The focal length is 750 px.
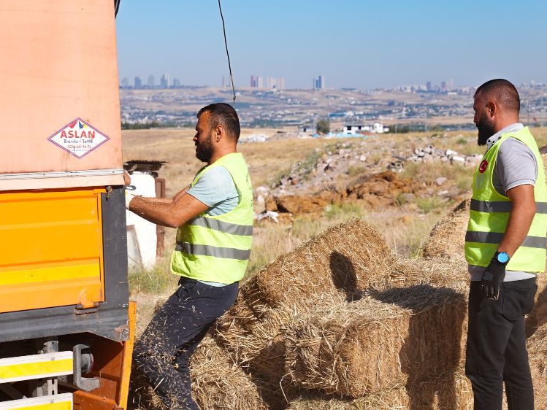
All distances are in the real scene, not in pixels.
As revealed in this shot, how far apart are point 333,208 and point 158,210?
12.5 metres

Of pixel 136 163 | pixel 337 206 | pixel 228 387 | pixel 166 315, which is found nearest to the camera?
pixel 166 315

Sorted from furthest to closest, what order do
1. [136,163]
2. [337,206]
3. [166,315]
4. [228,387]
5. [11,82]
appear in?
[337,206] → [136,163] → [228,387] → [166,315] → [11,82]

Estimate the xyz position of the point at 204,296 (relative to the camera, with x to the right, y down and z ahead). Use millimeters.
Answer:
(-422, 557, 4535)

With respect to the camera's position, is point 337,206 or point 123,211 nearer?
point 123,211

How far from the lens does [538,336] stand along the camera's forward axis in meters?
5.70

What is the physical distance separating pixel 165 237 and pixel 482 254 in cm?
1011

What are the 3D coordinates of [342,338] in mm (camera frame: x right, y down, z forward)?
(422, 814, 4539)

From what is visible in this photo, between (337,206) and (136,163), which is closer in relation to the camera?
(136,163)

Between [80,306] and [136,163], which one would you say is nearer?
[80,306]

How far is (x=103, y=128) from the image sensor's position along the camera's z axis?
3.90 m

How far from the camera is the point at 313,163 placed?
27.0m

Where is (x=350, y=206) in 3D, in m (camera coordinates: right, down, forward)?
(1.73, 0.04, 16.89)

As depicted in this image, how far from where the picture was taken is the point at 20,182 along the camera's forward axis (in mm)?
3694

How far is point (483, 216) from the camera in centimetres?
428

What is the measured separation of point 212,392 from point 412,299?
1.64 m

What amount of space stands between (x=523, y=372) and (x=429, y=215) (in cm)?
1091

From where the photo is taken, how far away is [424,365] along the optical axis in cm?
489

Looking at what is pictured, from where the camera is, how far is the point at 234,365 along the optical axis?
222 inches

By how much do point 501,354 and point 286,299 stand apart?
1848 mm

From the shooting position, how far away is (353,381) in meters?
4.50

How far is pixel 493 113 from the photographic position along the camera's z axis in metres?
4.34

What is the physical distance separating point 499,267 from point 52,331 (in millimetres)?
2387
